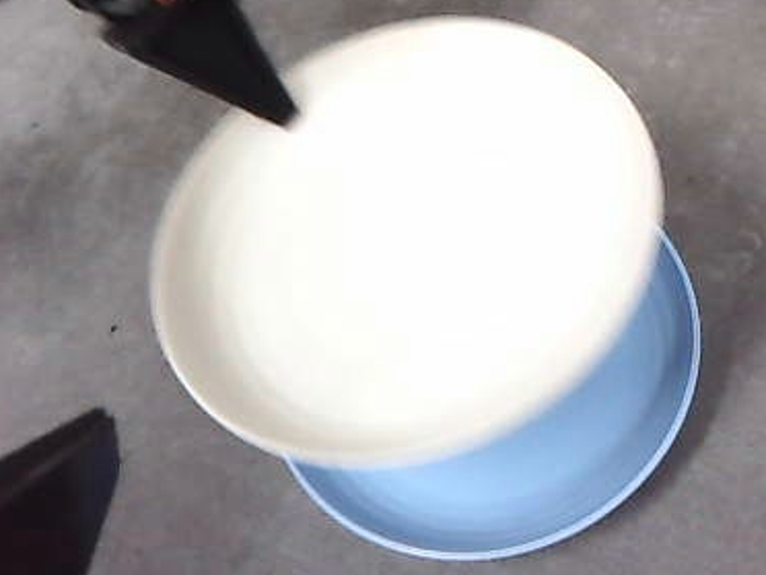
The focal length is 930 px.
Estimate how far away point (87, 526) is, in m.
0.114
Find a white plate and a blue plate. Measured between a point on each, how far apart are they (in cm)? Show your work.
White plate: pixel (410, 240), depth ≈ 37.9 cm
Blue plate: pixel (608, 442), depth ≈ 40.4 cm
Gap across the image ≈ 12.3 cm
Depth gap = 40.4 - 37.9 = 2.5 cm
Total distance = sqrt(gap across the image^2 + depth gap^2) = sqrt(12.3^2 + 2.5^2) = 12.6 cm
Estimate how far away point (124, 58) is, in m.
0.615
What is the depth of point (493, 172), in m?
0.375
